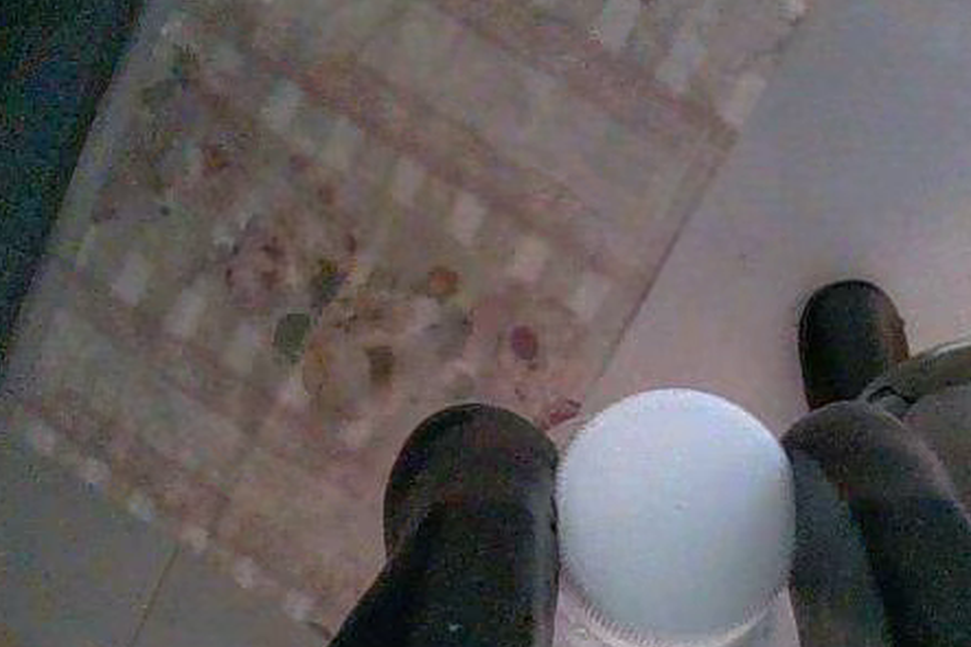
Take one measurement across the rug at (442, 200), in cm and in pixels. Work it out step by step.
True span ≈ 39.7 cm
Edge pixels: (157, 35), (633, 311)
Span in pixels = √((633 - 157)² + (311 - 35)²) = 550 px
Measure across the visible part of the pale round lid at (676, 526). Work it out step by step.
True span ≈ 2.6 cm
Edge pixels: (676, 391), (676, 634)
Span in pixels = 634 - 391 = 243 px
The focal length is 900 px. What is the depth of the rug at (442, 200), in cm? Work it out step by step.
Distance = focal length × true span / span in pixels = 900 × 39.7 / 550 = 65.0 cm
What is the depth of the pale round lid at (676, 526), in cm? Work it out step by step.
Distance = focal length × true span / span in pixels = 900 × 2.6 / 243 = 9.6 cm
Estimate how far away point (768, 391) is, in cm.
62.5
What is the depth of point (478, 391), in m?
0.66
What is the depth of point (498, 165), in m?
0.62
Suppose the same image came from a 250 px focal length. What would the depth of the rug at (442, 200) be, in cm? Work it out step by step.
Distance = focal length × true span / span in pixels = 250 × 39.7 / 550 = 18.0 cm
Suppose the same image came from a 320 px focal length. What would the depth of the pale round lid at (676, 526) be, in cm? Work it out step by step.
Distance = focal length × true span / span in pixels = 320 × 2.6 / 243 = 3.4 cm
